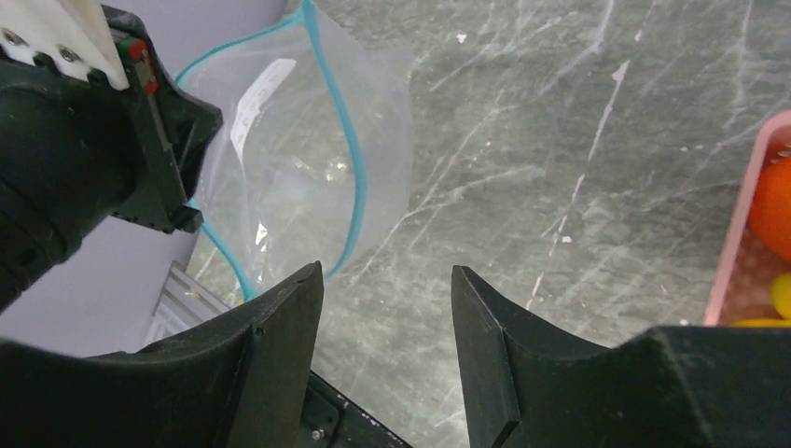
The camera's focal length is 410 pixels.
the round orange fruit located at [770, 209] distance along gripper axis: 9.0 cm
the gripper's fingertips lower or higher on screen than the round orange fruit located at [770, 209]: Lower
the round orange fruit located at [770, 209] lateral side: Right
